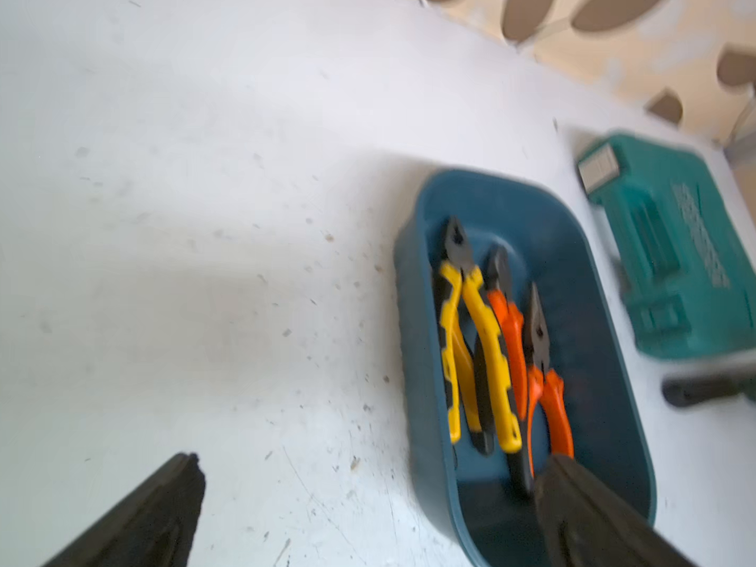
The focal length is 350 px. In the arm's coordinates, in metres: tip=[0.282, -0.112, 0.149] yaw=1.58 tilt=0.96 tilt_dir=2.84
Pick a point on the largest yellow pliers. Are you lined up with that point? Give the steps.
Largest yellow pliers: at (459, 270)
Where the gripper would land, going straight down: (279, 455)
Offset right in the picture ~ 0.119 m
Offset up in the picture ~ 0.120 m
Picture right, in the arm's axes = (cos(yaw), sin(yaw)) = (cos(1.58), sin(1.58)) = (-0.009, 1.000)
Picture up, in the arm's axes = (-sin(yaw), cos(yaw)) = (-1.000, -0.009)
Move = offset right * picture right + offset up * picture up = 0.119 * (-0.009, 1.000) + 0.120 * (-1.000, -0.009) = (-0.121, 0.118) m
Goal = tip + move = (0.282, -0.112) + (-0.121, 0.118) = (0.161, 0.006) m
Length of the move = sqrt((-0.121)**2 + 0.118**2) = 0.169 m
Lined up (within 0.02 m)? 0.169 >= 0.02, so no
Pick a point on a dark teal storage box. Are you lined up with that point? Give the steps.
Dark teal storage box: at (508, 213)
Where the gripper would land, going straight down: (279, 455)
Offset right in the picture ~ 0.171 m
Offset up in the picture ~ 0.174 m
Picture right, in the arm's axes = (cos(yaw), sin(yaw)) = (cos(1.58), sin(1.58)) = (-0.009, 1.000)
Picture up, in the arm's axes = (-sin(yaw), cos(yaw)) = (-1.000, -0.009)
Move = offset right * picture right + offset up * picture up = 0.171 * (-0.009, 1.000) + 0.174 * (-1.000, -0.009) = (-0.176, 0.169) m
Goal = tip + move = (0.282, -0.112) + (-0.176, 0.169) = (0.106, 0.057) m
Length of the move = sqrt((-0.176)**2 + 0.169**2) = 0.244 m
Lined up (within 0.02 m)? 0.244 >= 0.02, so no
